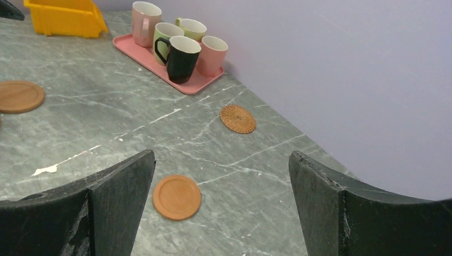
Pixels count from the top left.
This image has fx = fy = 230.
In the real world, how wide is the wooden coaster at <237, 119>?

That'd be about 10.8 centimeters.

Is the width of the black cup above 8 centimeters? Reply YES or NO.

YES

